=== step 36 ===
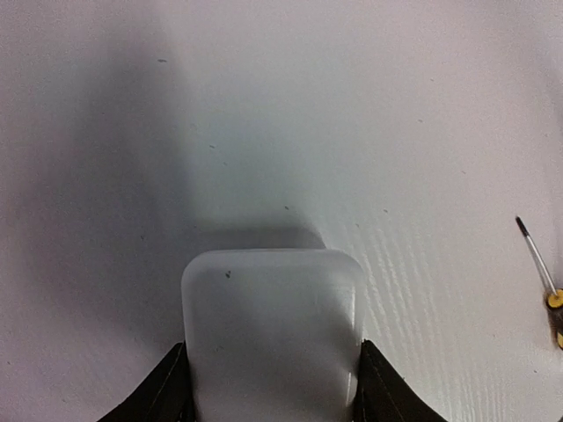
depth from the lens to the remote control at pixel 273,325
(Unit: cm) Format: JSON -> {"answer_cm": 7.9}
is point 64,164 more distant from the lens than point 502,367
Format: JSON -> {"answer": false}
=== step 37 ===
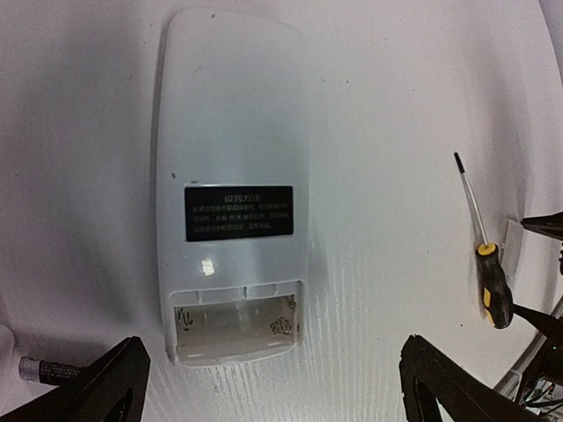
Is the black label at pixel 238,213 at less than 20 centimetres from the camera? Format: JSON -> {"answer": true}
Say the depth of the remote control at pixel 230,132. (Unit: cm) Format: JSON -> {"answer_cm": 9.7}
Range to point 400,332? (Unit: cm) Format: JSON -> {"answer_cm": 15.8}
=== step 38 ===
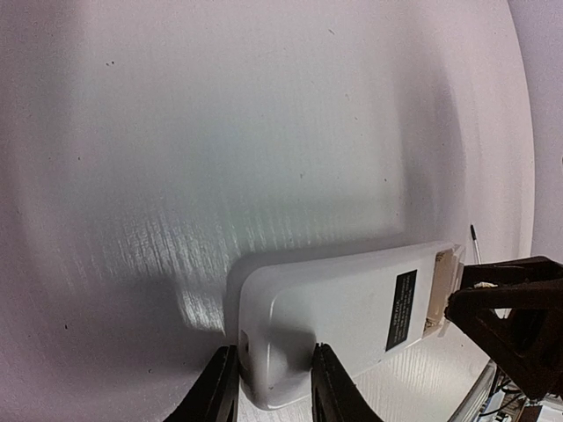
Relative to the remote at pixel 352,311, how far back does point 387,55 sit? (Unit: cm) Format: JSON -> {"answer_cm": 3.2}
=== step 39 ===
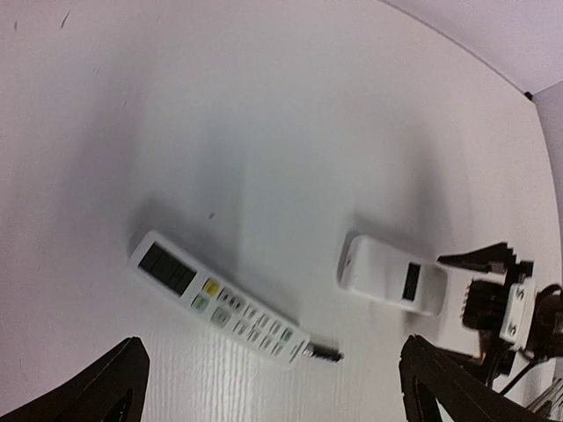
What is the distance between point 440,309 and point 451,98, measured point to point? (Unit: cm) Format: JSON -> {"answer_cm": 31.2}
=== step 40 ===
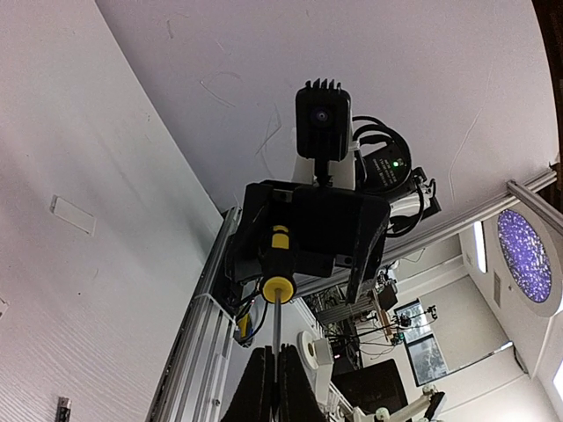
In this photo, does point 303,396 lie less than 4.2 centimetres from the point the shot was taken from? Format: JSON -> {"answer": false}
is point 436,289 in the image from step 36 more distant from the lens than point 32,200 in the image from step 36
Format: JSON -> {"answer": true}
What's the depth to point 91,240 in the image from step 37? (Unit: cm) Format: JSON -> {"answer_cm": 9.4}
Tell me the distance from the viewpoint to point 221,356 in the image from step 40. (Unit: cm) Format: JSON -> {"answer_cm": 43.8}
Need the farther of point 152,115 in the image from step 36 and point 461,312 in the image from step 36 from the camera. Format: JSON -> {"answer": "point 461,312 in the image from step 36"}
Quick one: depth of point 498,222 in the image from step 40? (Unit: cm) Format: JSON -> {"answer_cm": 289.5}
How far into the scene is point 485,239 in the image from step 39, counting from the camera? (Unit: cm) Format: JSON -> {"answer_cm": 34.9}
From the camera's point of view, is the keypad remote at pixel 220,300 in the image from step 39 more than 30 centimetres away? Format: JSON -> {"answer": false}
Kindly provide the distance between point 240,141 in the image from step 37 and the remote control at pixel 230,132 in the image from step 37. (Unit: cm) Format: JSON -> {"answer_cm": 0.4}
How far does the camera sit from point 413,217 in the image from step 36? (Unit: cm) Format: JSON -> {"answer_cm": 11.7}
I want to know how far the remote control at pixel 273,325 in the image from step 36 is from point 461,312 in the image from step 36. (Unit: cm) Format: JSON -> {"answer_cm": 10.5}
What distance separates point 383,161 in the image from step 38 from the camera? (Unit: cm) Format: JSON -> {"answer_cm": 13.4}
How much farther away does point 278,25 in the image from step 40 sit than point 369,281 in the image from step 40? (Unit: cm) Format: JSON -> {"answer_cm": 33.7}
